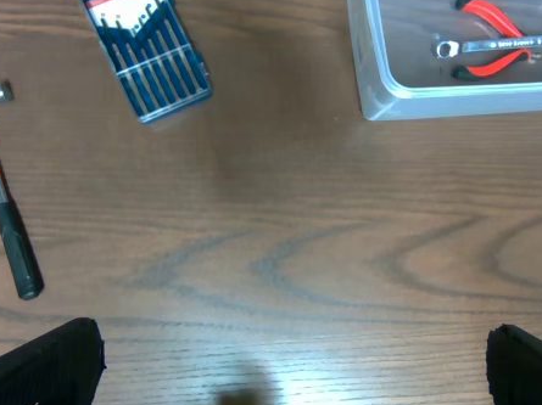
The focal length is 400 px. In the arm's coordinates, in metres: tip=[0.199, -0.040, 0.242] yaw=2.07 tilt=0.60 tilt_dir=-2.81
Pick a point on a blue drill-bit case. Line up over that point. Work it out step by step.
Blue drill-bit case: pixel (156, 62)
Where the gripper would land: (262, 280)
Gap right in the image ≈ -0.097 m
Gap up in the image ≈ 0.188 m
Image right, in the arm's axes = (cos(yaw), sin(yaw)) = (cos(2.07), sin(2.07)) = (-0.479, 0.878)
Image up, in the arm's axes = (-sin(yaw), cos(yaw)) = (-0.878, -0.479)
Move = gap right × image right + gap up × image up = -0.097 × (-0.479, 0.878) + 0.188 × (-0.878, -0.479) = (-0.119, -0.175) m
Goal = tip + move = (0.199, -0.040) + (-0.119, -0.175) = (0.080, -0.215) m
Distance to move = √((-0.119)² + (-0.175)²) = 0.212 m
Lined up before moving (within 0.02 m)? 0.212 ≥ 0.02, so no
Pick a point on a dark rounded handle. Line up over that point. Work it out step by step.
Dark rounded handle: pixel (27, 275)
Where the gripper would land: (262, 280)
Gap right in the image ≈ -0.191 m
Gap up in the image ≈ 0.004 m
Image right, in the arm's axes = (cos(yaw), sin(yaw)) = (cos(2.07), sin(2.07)) = (-0.479, 0.878)
Image up, in the arm's axes = (-sin(yaw), cos(yaw)) = (-0.878, -0.479)
Move = gap right × image right + gap up × image up = -0.191 × (-0.479, 0.878) + 0.004 × (-0.878, -0.479) = (0.088, -0.170) m
Goal = tip + move = (0.199, -0.040) + (0.088, -0.170) = (0.287, -0.210) m
Distance to move = √(0.088² + (-0.170)²) = 0.191 m
Lined up before moving (within 0.02 m)? 0.191 ≥ 0.02, so no
